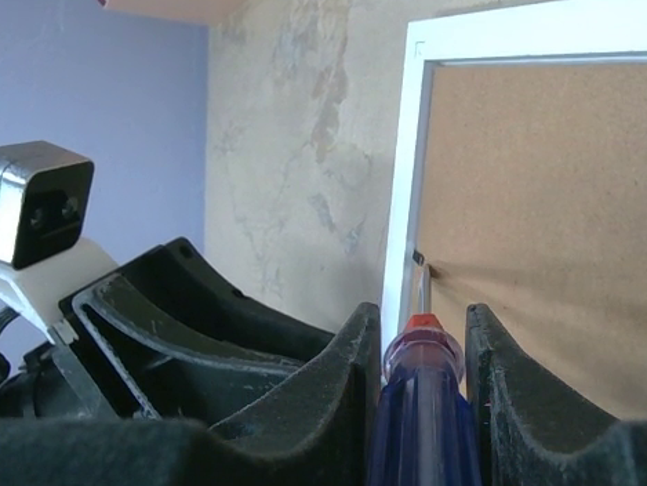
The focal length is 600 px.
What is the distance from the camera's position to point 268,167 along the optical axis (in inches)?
17.26

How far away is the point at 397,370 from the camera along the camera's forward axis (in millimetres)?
129

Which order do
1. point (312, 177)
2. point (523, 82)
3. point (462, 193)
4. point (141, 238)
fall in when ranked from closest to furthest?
point (523, 82)
point (462, 193)
point (312, 177)
point (141, 238)

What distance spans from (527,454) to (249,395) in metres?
0.204

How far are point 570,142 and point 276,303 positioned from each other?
29.3cm

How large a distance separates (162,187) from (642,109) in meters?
0.542

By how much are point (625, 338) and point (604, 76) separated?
7.1cm

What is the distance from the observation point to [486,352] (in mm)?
104

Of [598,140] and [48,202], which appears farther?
[48,202]

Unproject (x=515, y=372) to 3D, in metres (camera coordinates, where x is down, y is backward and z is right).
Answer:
(0.021, -0.094, 0.031)

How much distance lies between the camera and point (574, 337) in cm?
16.4

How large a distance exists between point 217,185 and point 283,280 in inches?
7.30

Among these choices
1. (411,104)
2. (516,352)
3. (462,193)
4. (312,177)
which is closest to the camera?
(516,352)

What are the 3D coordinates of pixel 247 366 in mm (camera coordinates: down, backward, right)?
(49, -247, -29)

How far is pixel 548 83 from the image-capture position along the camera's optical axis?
17.2cm

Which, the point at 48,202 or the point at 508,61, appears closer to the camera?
the point at 508,61

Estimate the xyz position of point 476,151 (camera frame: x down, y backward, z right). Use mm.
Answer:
(-32, -206, 54)

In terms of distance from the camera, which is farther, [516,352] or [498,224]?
[498,224]

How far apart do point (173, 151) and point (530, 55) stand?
49.3 cm

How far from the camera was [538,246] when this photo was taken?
178 mm

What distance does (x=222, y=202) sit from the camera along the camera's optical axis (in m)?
0.553

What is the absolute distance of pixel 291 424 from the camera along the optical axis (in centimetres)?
7.8

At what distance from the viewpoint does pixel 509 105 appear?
18.9cm
